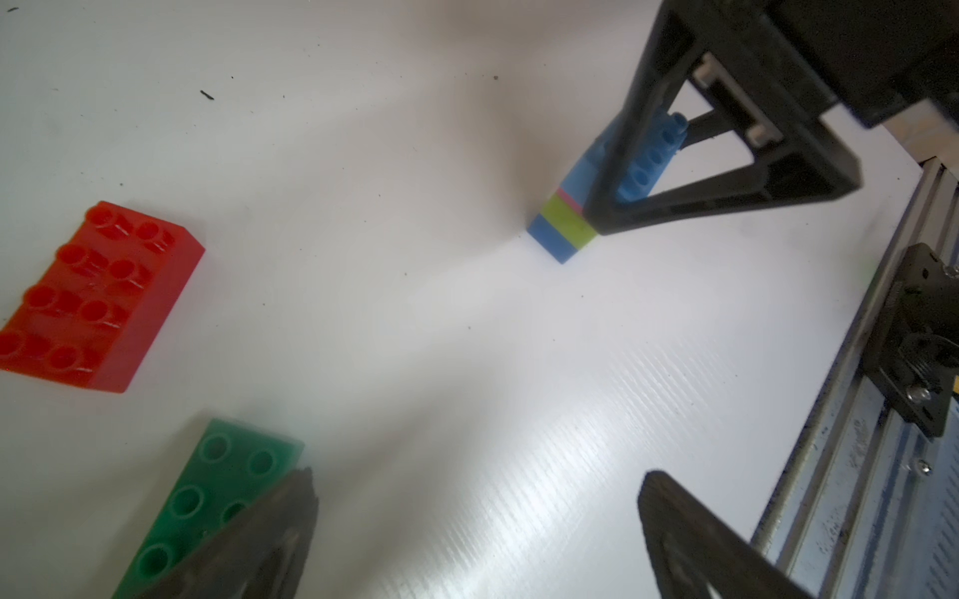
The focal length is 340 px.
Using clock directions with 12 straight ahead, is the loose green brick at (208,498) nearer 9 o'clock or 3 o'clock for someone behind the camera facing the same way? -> 9 o'clock.
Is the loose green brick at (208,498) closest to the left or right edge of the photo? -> Left.
